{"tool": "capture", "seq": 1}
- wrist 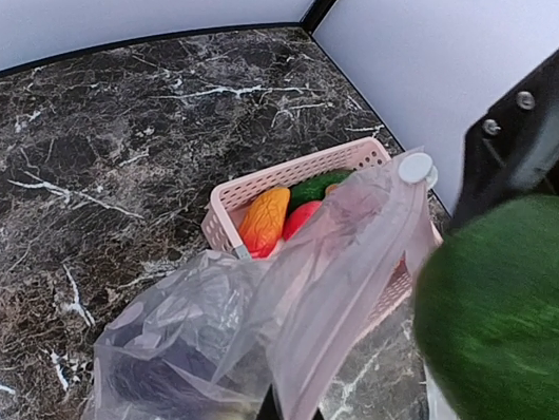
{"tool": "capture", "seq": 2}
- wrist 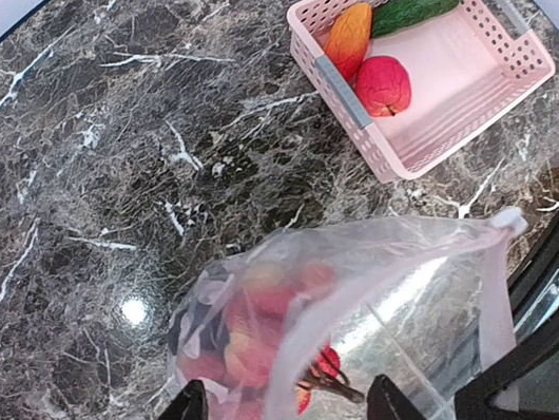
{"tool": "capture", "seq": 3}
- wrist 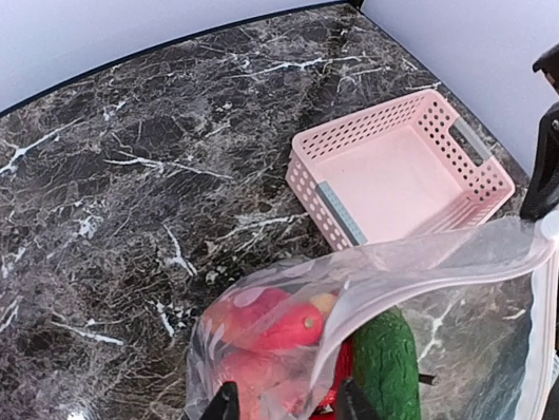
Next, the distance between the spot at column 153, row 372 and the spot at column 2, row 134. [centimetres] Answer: 39.1
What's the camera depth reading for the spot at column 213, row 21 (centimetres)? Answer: 60.8
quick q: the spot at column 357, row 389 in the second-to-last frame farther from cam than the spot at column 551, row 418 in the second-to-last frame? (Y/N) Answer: Y.
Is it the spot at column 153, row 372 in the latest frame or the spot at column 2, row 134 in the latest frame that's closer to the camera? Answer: spot at column 153, row 372 in the latest frame
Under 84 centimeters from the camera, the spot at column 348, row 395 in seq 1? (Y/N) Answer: Y.
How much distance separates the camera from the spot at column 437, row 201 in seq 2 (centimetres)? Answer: 39.8
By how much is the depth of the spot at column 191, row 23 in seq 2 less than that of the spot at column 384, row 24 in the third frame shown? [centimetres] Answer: 39.2
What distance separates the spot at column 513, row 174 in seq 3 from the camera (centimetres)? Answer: 60.9
